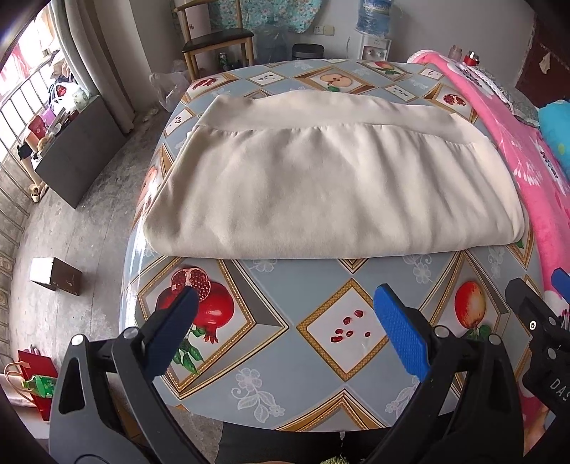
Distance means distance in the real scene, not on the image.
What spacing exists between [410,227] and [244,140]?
205 mm

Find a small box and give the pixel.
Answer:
(55, 275)

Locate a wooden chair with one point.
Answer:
(217, 39)

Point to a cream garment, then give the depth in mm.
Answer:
[331, 178], 213 mm

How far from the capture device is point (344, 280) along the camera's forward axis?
0.194 meters

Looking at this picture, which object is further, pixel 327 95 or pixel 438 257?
pixel 327 95

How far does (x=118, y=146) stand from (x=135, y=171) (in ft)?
1.162

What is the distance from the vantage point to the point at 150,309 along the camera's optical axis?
183mm

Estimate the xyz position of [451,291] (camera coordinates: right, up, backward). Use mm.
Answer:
(177, -68, -179)

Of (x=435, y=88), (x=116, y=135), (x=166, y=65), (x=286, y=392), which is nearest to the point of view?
(x=286, y=392)

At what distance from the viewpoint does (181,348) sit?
0.166 metres

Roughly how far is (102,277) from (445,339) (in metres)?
1.063

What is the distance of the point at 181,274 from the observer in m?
0.201

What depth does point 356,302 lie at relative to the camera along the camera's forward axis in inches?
7.21

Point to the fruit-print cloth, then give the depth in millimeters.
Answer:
[321, 293], 189 millimeters

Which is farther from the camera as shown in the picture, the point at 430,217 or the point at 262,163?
the point at 262,163

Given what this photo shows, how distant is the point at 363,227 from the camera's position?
186 mm

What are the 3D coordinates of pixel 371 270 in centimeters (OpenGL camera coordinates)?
(8.1, -4.1, -19.7)

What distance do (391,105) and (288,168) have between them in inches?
8.11

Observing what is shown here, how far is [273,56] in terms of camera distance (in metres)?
1.314

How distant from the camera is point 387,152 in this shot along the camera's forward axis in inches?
8.45

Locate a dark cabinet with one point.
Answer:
(78, 150)
